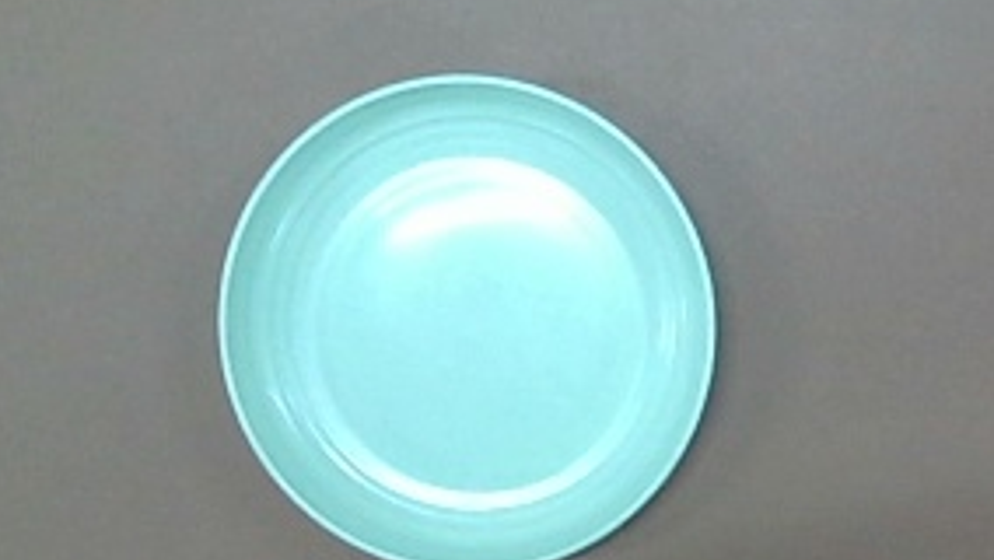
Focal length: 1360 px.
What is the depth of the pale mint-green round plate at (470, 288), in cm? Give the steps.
Actual size ≈ 19.5 cm
Edges: (222, 325), (712, 325)
Apparent size = 712 − 222 = 490 px
Depth = focal length × actual size ÷ apparent size = 1360 × 19.5 ÷ 490 = 54.1 cm
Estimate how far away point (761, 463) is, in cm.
56.5
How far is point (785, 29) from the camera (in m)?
0.55
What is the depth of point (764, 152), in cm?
55.1
